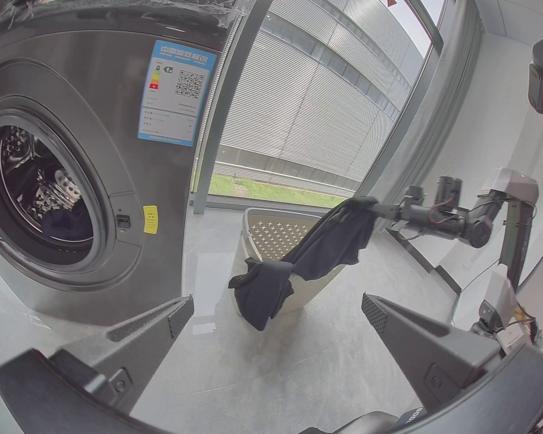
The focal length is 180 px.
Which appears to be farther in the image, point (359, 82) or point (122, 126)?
point (359, 82)

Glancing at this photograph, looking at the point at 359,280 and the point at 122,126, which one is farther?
the point at 359,280

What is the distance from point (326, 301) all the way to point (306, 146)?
954mm

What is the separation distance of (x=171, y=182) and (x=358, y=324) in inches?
38.57

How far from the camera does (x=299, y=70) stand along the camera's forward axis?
78.2cm

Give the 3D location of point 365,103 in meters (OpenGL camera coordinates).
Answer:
(0.689, 0.821, -1.058)

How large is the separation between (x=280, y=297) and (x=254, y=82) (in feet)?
3.13

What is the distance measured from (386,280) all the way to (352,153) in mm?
1030

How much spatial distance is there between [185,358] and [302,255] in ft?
1.62

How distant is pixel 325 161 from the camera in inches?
50.65

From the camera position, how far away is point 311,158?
1.22 metres

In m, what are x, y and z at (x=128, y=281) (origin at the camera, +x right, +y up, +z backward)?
(-0.298, -0.138, -0.302)

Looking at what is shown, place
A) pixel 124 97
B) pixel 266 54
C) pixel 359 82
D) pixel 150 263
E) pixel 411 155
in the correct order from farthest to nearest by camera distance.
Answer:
pixel 411 155 → pixel 359 82 → pixel 266 54 → pixel 150 263 → pixel 124 97

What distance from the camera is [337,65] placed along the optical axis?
0.81m

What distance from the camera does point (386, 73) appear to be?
93.1cm

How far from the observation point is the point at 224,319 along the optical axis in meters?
0.60

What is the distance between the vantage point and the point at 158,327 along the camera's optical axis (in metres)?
0.07

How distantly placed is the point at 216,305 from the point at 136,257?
44.6 centimetres

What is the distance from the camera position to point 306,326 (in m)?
0.69

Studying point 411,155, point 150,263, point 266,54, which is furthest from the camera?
point 411,155

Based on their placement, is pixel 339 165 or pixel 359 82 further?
pixel 339 165

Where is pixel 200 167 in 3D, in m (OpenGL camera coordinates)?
(-0.359, 0.249, -0.849)

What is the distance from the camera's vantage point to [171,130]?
17.5 cm
